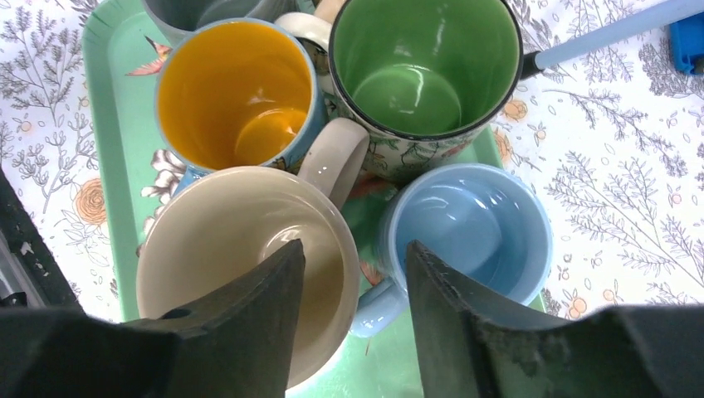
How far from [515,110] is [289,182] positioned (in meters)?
0.23

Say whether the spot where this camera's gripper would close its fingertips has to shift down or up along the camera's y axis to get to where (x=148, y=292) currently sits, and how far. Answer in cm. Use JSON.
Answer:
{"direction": "down", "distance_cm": 1.9}

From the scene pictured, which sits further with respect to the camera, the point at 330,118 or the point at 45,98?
the point at 45,98

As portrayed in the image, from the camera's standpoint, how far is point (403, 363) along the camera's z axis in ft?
0.89

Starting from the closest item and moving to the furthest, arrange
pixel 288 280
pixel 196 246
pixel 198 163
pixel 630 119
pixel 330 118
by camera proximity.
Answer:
pixel 288 280
pixel 196 246
pixel 198 163
pixel 330 118
pixel 630 119

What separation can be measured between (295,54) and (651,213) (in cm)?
29.8

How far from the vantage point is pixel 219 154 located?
247 mm

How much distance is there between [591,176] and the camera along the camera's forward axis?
11.40 inches

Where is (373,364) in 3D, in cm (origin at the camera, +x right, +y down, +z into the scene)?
(1.3, 12.2, 27.1)

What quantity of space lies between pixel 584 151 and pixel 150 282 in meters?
0.32

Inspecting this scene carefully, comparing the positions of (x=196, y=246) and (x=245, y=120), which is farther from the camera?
(x=245, y=120)

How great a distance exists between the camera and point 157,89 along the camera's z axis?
17.8cm

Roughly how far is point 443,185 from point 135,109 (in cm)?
26.6

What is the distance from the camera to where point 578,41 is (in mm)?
247

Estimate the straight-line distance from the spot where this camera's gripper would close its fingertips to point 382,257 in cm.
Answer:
8.9

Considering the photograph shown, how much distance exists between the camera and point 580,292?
0.28 meters

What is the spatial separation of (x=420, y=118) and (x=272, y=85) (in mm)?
119

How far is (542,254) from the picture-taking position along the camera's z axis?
0.20 meters

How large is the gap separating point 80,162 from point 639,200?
46.6cm

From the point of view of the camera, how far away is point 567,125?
29.6cm

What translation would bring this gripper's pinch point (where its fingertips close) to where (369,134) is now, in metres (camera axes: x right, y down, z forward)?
(0.008, -0.054, 0.037)

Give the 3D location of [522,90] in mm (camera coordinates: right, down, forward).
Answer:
(141, -95, 301)

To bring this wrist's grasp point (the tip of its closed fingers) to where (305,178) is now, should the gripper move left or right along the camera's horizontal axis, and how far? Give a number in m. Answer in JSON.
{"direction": "left", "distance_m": 0.022}

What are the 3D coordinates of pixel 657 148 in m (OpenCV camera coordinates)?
(0.248, -0.045, 0.291)

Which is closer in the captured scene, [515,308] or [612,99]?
[515,308]

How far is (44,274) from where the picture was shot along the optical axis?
302mm

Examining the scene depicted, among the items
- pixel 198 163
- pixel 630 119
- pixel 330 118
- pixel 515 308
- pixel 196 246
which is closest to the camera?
pixel 515 308
